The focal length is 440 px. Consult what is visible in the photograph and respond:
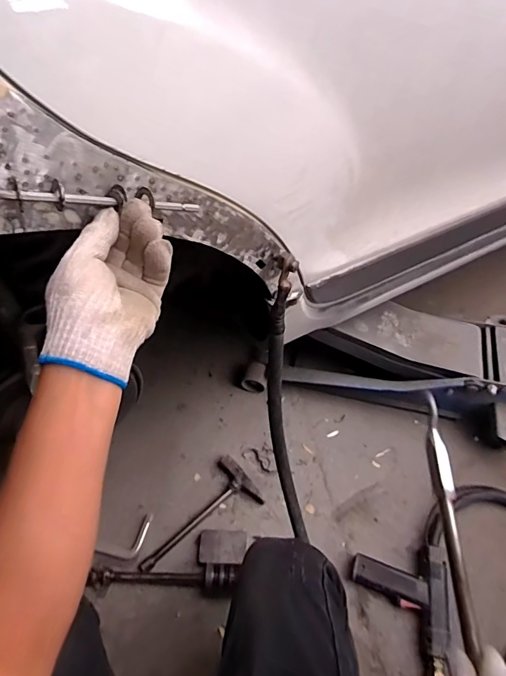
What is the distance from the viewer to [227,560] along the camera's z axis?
865 millimetres

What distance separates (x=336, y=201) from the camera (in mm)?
564

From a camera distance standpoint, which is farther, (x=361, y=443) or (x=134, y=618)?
(x=361, y=443)

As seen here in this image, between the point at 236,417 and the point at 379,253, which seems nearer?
the point at 379,253

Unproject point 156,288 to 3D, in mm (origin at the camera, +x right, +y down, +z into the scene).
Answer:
(-82, -43, 369)

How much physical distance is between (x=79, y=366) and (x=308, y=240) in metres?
0.364

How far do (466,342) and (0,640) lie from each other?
94.4 cm

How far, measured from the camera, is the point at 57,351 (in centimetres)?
30.0

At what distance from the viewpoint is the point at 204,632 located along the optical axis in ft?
2.719

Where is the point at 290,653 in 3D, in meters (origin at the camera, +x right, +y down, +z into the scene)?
(0.041, 0.360, 0.538)

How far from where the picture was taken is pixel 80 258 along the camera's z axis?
0.318 m

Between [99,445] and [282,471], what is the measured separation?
1.427ft

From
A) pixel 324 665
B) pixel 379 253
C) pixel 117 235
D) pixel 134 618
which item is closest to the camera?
pixel 117 235

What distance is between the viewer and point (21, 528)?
1.014 ft

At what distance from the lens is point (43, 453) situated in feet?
1.017

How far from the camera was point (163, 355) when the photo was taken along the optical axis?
1.094 m

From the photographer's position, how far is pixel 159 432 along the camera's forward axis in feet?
3.414

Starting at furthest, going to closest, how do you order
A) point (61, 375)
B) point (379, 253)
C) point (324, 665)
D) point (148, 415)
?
point (148, 415) > point (379, 253) > point (324, 665) > point (61, 375)

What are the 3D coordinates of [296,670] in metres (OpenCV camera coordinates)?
(0.047, 0.372, 0.528)

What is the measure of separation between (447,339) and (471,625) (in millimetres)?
595

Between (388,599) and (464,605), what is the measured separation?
0.411 m

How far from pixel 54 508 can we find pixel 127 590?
66.2 cm

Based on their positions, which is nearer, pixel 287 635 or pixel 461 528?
pixel 287 635
